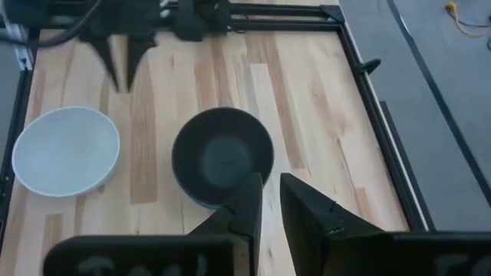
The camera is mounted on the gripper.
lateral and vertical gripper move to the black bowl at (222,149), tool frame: Left: 2.0 inches, down: 4.4 inches.
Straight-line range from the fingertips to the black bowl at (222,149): 12.6 inches.
